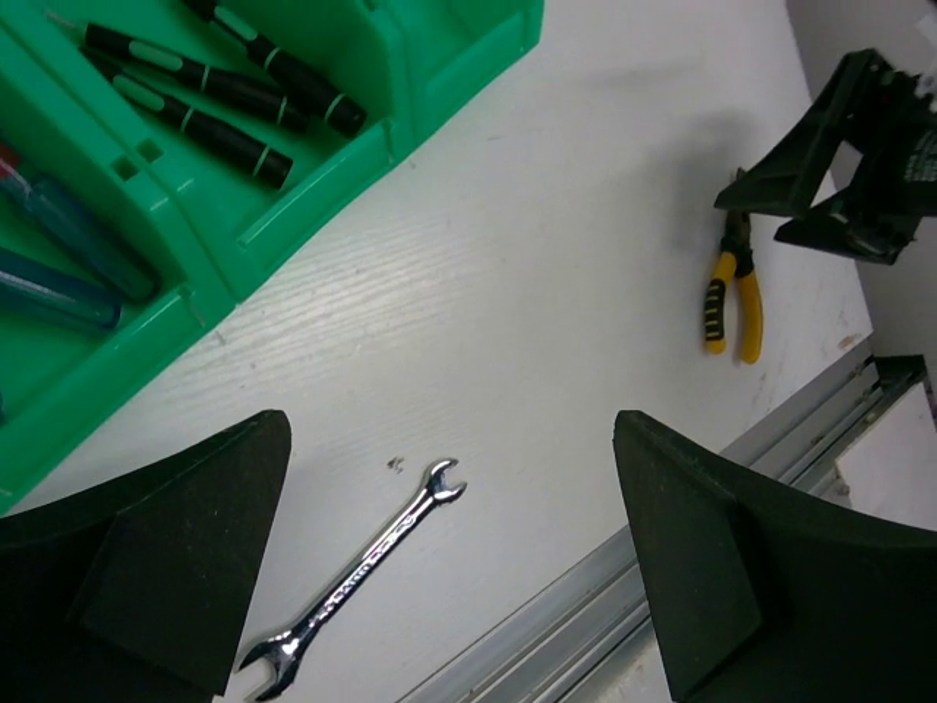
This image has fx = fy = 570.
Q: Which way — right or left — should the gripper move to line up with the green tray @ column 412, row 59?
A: left
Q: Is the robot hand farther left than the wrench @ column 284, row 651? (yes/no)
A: no
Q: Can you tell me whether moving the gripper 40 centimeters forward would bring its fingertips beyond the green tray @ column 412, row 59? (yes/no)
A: yes
